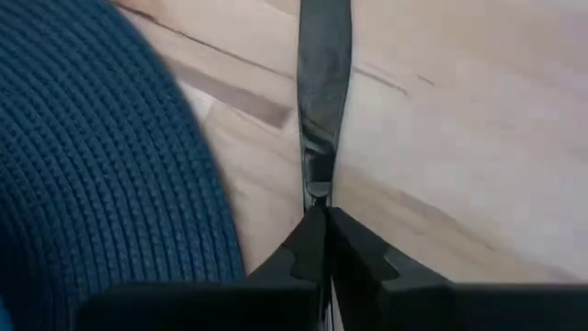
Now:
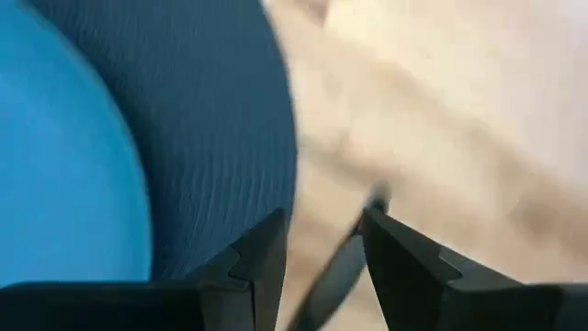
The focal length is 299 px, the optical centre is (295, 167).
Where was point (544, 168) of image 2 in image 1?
out of view
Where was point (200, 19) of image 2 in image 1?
[120, 148]
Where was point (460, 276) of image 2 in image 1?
on the gripper
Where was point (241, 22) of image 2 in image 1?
[170, 146]
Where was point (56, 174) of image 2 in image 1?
out of view
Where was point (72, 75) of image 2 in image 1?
out of view
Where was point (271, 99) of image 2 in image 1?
[213, 250]
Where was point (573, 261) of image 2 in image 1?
out of view
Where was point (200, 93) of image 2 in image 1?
[122, 245]
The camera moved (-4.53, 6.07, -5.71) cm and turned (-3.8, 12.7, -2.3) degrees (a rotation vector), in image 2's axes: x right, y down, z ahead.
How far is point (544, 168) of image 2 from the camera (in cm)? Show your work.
Same point in image 1: out of view, so can't triangulate
Depth ≈ 18.9 cm
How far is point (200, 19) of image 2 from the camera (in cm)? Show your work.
Same point in image 1: (120, 148)
Lens distortion: small
Corrected for the turn = (120, 148) rotated by (3.8, -12.7, 2.3) degrees = (15, 113)
Shift in x = 15 − 200 = -185 px
Pixels from centre = 15 − 295 = -280 px
Depth = (focal length × move right − pixels from centre × move ahead) ÷ shift = (299 × (-4.53) − (-280) × (-5.71)) ÷ (-185) = (-1354.47 − 1598.8) ÷ (-185) = -2953.27 ÷ (-185) = 16.0 cm
